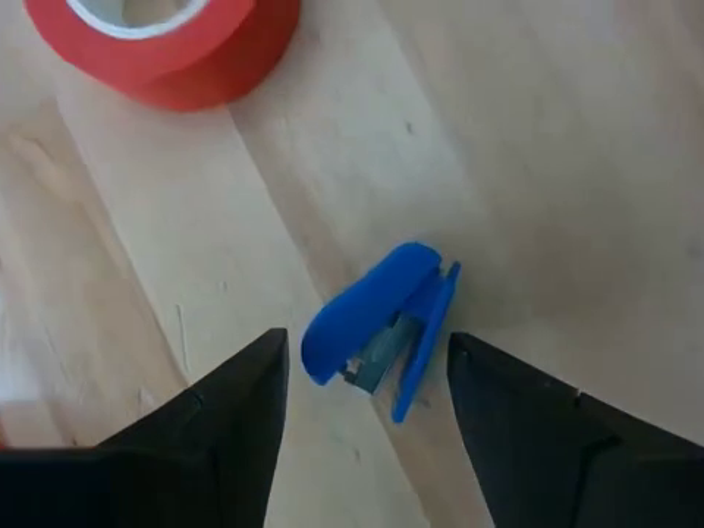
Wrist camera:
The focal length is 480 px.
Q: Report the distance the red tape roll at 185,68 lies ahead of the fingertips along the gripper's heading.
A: ~13 mm
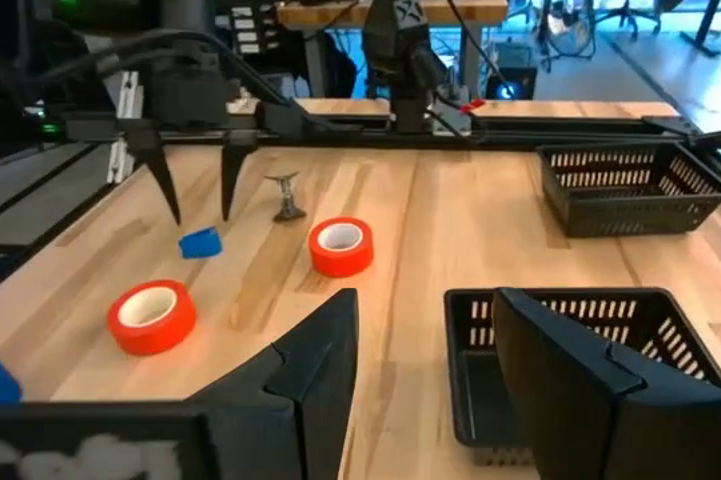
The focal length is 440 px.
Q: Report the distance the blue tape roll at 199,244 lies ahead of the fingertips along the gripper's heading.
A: ~297 mm
